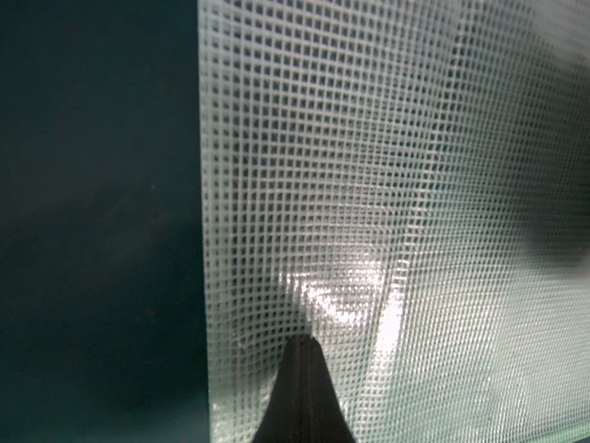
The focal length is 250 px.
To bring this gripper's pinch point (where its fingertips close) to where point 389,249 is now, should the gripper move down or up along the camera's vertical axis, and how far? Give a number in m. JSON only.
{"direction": "up", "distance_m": 0.039}

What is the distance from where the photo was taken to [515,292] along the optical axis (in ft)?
0.368

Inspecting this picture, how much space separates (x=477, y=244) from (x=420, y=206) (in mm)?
34

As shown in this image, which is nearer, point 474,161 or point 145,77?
point 145,77

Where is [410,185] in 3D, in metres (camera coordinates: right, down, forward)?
(0.043, -0.012, 0.089)

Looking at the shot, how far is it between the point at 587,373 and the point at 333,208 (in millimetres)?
197

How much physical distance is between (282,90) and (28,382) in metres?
0.109

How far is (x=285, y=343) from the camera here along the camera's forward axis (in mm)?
94

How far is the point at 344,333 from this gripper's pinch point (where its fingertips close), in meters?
0.017

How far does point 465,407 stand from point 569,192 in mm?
110

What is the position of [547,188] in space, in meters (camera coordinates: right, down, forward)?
(0.110, -0.013, 0.101)

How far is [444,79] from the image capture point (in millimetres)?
80

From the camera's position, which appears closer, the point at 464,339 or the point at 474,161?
the point at 474,161

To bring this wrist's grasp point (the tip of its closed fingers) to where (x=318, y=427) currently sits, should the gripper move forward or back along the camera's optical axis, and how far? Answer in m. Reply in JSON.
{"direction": "back", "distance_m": 0.037}

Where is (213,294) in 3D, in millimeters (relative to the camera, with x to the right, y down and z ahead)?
(-26, 22, 83)

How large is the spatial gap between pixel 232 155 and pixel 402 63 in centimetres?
6.1

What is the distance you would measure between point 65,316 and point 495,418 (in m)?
0.200

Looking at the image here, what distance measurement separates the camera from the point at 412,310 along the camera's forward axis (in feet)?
0.342

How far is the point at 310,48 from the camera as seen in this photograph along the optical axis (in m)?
0.071

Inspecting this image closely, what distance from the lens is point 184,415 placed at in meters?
0.091

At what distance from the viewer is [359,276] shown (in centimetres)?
9.4

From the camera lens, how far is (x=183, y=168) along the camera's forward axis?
0.236 ft

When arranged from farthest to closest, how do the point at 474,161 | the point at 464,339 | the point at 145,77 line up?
the point at 464,339 → the point at 474,161 → the point at 145,77

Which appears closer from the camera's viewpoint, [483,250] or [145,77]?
[145,77]

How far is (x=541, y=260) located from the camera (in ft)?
0.363

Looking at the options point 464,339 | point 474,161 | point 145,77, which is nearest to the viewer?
point 145,77

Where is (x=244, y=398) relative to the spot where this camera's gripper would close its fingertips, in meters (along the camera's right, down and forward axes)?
(-0.024, 0.014, 0.000)
